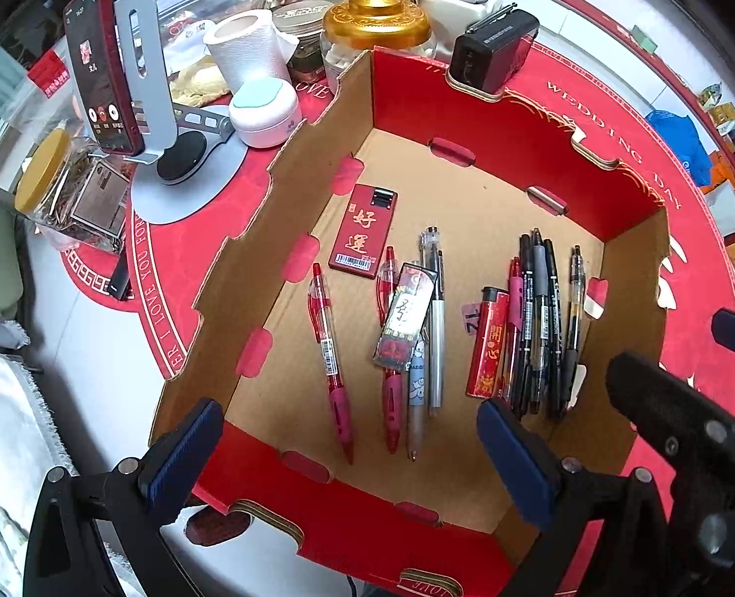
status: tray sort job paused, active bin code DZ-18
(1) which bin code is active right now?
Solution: DZ-18
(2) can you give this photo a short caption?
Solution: pens in an open cardboard box
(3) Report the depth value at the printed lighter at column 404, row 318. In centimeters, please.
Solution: 19.0 centimeters
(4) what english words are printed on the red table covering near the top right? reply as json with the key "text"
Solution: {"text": "wedding day"}
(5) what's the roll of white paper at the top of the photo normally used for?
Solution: wiping and cleaning up
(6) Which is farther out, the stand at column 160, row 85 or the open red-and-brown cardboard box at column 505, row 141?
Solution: the open red-and-brown cardboard box
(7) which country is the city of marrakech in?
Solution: marrakech is in morocco.
